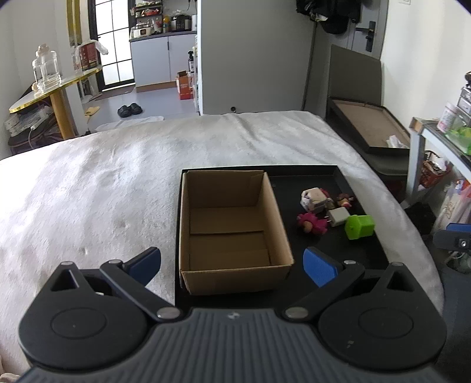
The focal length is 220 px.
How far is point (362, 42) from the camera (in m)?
0.86
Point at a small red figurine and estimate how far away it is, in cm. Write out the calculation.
Position in the image: (311, 224)
Endpoints: (310, 232), (313, 214)
Size in the image = sqrt((313 - 310)^2 + (232 - 214)^2) = 18 px
Actual size ≈ 3.5 cm
Distance = focal length * actual size / size in the image = 220 * 3.5 / 18 = 42.8 cm
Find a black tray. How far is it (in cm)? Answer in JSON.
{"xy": [288, 180], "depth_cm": 51.3}
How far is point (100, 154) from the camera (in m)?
0.61
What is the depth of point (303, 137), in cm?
68.0
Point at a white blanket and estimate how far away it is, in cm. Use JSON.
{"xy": [90, 200], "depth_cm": 45.0}
